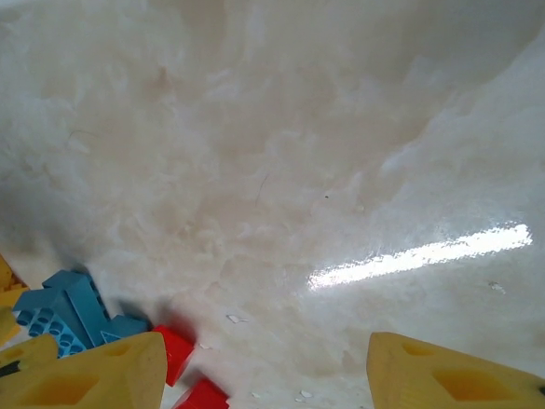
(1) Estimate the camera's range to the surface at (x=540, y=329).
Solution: about 15.7 cm
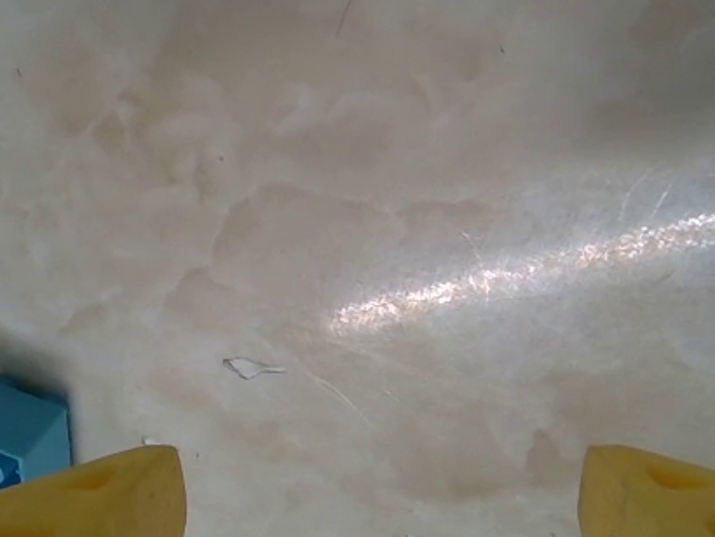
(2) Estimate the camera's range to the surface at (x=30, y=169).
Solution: about 16.3 cm
